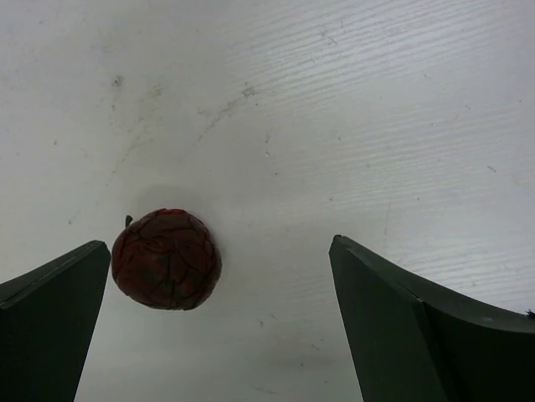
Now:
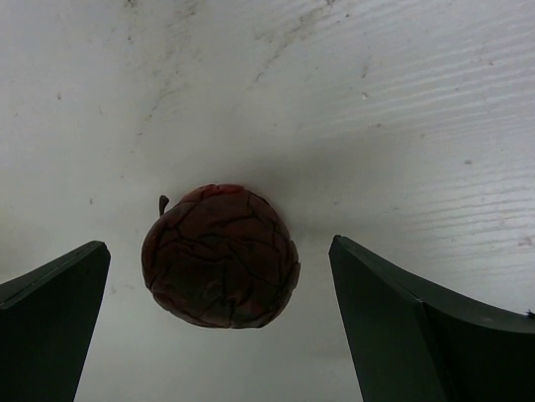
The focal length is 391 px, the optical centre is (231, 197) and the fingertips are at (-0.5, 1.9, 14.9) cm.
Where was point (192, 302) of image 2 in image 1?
[145, 282]
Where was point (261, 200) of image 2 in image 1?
[197, 220]
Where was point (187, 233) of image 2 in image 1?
[145, 235]
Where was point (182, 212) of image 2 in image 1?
[142, 223]
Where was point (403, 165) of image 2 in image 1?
[293, 200]
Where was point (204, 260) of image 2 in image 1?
[155, 253]
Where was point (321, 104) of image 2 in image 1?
[240, 158]
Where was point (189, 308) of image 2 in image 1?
[143, 287]
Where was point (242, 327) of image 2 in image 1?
[179, 307]
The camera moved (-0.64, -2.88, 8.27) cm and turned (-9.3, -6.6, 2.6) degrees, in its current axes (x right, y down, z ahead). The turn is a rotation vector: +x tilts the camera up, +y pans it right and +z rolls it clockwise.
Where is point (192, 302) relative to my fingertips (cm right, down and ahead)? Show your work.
Match in image 1: (145, 282)
Lens distortion: small
Corrected for the turn = (145, 282) rotated by (9.3, 6.6, -2.6) degrees = (195, 219)
Parallax in y = 219 - 302 = -83 px
Pixels from centre = 219 - 197 = 22 px
Depth = (focal length × move down - pixels from centre × move ahead) / parallax = (391 × (-2.88) - 22 × 8.27) / (-83) = (-1126.08 - 181.94) / (-83) = -1308.02 / (-83) = 15.8 cm
Right of the camera = (x - centre x) × depth / focal length = (192 - 231) × 15.8 / 391 = -1.6 cm
Down from the camera = (y - centre y) × depth / focal length = (302 - 197) × 15.8 / 391 = 4.2 cm
From the fingertips = (right, down, depth) - fingertips = (-1.6, 4.2, 15.8) - (-0.5, 1.9, 14.9) = (-1.1, 2.3, 0.9) cm
Is that point where the fingertips would close? no
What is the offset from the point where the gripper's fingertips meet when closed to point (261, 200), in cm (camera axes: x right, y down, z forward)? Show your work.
Match in image 1: (197, 220)
Lens distortion: small
Corrected for the turn = (197, 220) rotated by (9.3, 6.6, -2.6) degrees = (242, 157)
Parallax in y = 157 - 200 = -43 px
Pixels from centre = 157 - 197 = -40 px
Depth = (focal length × move down - pixels from centre × move ahead) / parallax = (391 × (-2.88) - (-40) × 8.27) / (-43) = (-1126.08 - (-330.8)) / (-43) = -795.28 / (-43) = 18.5 cm
Right of the camera = (x - centre x) × depth / focal length = (261 - 231) × 18.5 / 391 = 1.4 cm
Down from the camera = (y - centre y) × depth / focal length = (200 - 197) × 18.5 / 391 = 0.1 cm
From the fingertips = (right, down, depth) - fingertips = (1.4, 0.1, 18.5) - (-0.5, 1.9, 14.9) = (1.9, -1.8, 3.6) cm
Is that point where the fingertips would close? no
